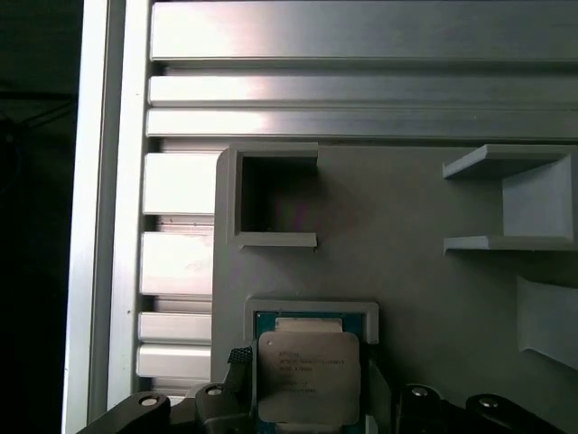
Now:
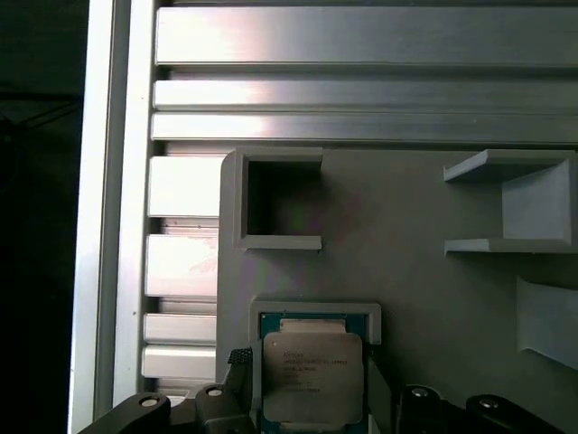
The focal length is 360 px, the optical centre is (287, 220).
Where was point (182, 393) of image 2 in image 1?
[180, 393]
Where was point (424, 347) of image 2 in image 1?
[423, 347]
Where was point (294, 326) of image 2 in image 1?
[290, 325]
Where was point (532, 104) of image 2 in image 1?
[533, 99]
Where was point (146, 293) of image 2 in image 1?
[141, 292]
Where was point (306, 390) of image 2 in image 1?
[302, 390]
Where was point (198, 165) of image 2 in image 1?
[193, 162]
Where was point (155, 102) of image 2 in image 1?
[150, 98]
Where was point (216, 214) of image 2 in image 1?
[211, 212]
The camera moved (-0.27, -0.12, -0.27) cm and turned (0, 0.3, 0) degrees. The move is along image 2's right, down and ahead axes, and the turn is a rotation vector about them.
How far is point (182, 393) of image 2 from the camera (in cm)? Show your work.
Same point in image 1: (180, 393)
Lens distortion: small
Without the rotation = (180, 393) rotated by (0, -0.3, 0) degrees = (178, 393)
Disparity in x = 178 - 182 = -4 px, too small to triangulate
Depth: about 17.8 cm
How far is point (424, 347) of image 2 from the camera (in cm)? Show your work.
Same point in image 1: (423, 347)
Lens distortion: small
Without the rotation = (423, 347) rotated by (0, -0.3, 0) degrees = (421, 347)
Disparity in x = 421 - 424 = -3 px, too small to triangulate
Depth: about 16.7 cm
